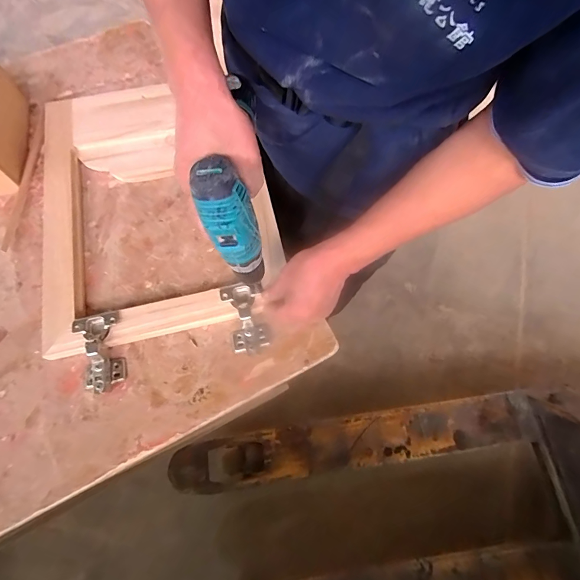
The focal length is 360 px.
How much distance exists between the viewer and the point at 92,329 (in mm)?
500

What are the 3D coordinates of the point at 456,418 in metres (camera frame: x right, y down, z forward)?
(0.512, 0.394, 1.099)

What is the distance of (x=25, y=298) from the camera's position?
0.538 meters

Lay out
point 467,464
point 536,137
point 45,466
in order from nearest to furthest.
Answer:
point 536,137 < point 45,466 < point 467,464

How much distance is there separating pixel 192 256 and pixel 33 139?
0.373 metres

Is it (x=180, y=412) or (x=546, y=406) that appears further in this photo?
(x=546, y=406)

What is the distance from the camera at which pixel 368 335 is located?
4.419 ft

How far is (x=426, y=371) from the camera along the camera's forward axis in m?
1.291

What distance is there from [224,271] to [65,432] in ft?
0.996

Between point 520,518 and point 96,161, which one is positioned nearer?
point 96,161

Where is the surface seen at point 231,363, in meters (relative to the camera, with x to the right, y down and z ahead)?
(-0.081, 0.103, 0.501)

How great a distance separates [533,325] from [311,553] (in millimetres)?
1113

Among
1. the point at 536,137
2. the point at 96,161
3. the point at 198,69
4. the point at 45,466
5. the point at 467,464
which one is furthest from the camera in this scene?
the point at 467,464

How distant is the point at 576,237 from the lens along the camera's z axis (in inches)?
56.90

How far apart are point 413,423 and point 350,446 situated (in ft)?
0.677

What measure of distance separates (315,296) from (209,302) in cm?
16.7

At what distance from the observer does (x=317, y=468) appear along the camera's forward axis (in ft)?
3.408

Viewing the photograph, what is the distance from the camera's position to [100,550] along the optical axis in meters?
1.046

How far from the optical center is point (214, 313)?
0.516 meters

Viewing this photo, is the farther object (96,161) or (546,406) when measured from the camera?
(546,406)

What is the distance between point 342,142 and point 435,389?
1.097 metres

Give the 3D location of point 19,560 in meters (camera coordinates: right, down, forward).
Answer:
(-0.755, 0.756, 1.000)

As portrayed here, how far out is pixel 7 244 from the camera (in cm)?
56.3
